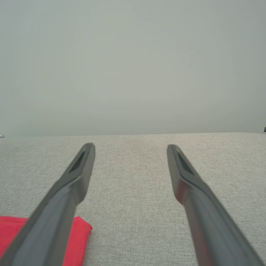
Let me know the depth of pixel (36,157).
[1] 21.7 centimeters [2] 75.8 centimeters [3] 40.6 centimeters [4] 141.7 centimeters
[3]
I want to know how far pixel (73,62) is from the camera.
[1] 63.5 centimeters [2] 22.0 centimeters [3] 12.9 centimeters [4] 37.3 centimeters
[1]
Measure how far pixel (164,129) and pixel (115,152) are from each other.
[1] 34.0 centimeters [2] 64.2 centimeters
[1]
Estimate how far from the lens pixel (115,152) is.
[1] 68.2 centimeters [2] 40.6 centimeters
[2]
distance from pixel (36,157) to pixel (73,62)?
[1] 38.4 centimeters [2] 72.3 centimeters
[1]
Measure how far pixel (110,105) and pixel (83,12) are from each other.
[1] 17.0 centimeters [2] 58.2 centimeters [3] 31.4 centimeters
[3]
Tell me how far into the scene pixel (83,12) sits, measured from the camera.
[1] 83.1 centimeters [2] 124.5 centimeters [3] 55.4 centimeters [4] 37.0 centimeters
[3]
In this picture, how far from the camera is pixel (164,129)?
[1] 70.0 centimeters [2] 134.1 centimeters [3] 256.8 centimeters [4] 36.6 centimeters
[1]
